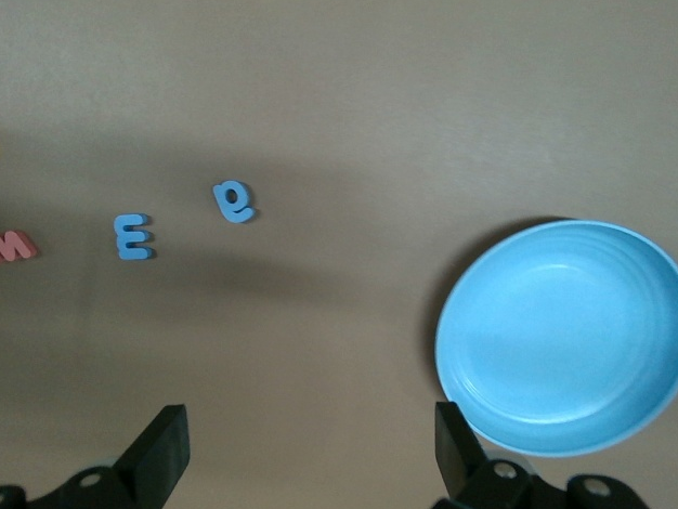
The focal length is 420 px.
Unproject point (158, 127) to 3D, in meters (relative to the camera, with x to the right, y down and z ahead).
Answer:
(-0.137, -0.097, 0.319)

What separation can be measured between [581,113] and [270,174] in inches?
9.33

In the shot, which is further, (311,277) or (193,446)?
(193,446)

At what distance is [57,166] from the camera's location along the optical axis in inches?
12.87

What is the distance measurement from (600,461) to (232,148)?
0.415 m

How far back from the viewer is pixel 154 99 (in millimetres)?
314

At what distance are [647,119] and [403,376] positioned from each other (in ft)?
0.893

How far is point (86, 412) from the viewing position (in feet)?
1.226

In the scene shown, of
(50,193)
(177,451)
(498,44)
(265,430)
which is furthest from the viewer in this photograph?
(265,430)

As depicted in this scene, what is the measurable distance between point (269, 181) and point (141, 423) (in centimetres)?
24.8

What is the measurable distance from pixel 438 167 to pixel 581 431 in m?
0.251

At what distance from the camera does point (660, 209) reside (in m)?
0.321

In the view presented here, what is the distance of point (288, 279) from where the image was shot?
1.120 feet

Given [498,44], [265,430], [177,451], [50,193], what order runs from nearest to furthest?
[177,451], [498,44], [50,193], [265,430]

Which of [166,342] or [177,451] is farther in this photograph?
[166,342]

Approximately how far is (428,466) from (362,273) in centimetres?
19.0

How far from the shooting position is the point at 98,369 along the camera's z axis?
0.364m

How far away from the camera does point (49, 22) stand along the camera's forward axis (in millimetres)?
305

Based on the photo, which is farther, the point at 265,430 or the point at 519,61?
the point at 265,430

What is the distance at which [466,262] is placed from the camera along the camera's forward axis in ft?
1.096

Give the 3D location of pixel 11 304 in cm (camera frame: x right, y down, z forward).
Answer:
(-27.9, 4.3, 35.4)

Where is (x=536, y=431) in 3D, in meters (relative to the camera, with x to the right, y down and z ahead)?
(0.167, 0.149, 0.349)

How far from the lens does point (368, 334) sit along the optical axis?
0.349 m
